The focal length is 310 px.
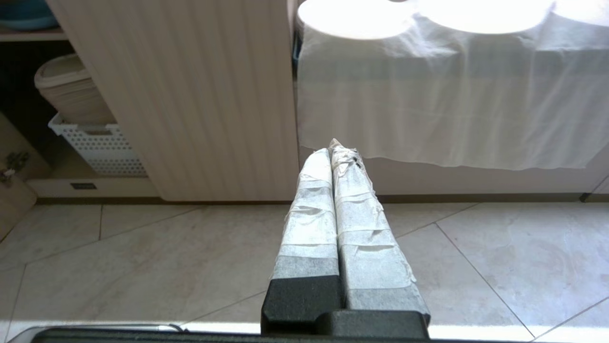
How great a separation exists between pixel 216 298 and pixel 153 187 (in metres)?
0.382

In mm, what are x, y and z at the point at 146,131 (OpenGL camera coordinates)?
(-374, 97, -711)

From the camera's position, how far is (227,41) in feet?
1.824

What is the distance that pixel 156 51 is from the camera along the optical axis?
0.573 m

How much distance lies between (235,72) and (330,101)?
0.662ft

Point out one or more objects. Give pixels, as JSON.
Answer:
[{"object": "dish", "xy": [21, 14]}]

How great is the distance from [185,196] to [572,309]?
1.009 m

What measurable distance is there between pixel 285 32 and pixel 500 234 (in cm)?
75.9

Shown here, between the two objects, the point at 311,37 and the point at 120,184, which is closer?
the point at 311,37

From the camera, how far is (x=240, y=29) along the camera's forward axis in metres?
0.540

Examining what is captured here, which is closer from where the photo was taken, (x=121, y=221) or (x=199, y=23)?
(x=199, y=23)

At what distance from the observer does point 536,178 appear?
815 mm

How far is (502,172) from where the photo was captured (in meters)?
0.798

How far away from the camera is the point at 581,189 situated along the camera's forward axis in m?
0.862

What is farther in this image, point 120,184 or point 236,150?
point 120,184

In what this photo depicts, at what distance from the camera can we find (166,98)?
25.45 inches

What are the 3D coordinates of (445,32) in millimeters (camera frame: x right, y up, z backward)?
(278, 281, -605)

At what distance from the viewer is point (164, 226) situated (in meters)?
0.889
